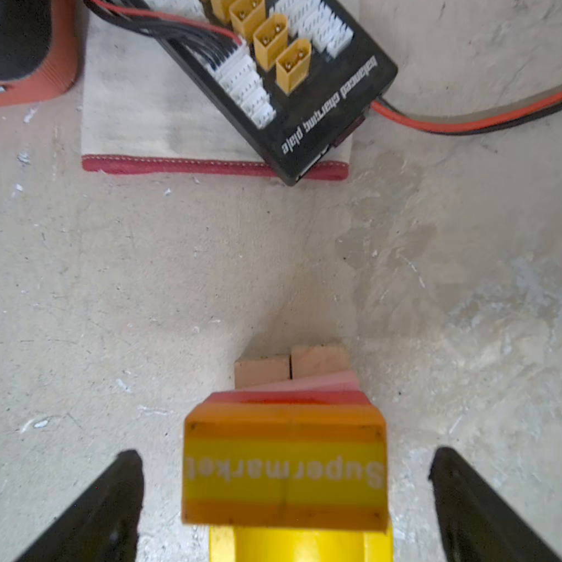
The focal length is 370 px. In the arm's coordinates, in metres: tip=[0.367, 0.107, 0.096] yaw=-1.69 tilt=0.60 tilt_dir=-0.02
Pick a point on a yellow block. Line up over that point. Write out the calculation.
Yellow block: pixel (254, 557)
Where the gripper would land: (283, 457)
Offset right in the image ≈ -0.012 m
Offset up in the image ≈ -0.038 m
Image right, in the arm's axes = (cos(yaw), sin(yaw)) = (cos(-1.69), sin(-1.69)) = (-0.119, -0.993)
Image up, in the arm's axes = (-sin(yaw), cos(yaw)) = (0.993, -0.119)
Move = offset right · image right + offset up · image up = -0.012 · (-0.119, -0.993) + (-0.038) · (0.993, -0.119) = (-0.036, 0.016) m
Goal = tip + move = (0.367, 0.107) + (-0.036, 0.016) = (0.331, 0.123) m
Distance to move = √((-0.036)² + 0.016²) = 0.039 m
Lined up already (within 0.02 m)? 0.039 ≥ 0.02, so no
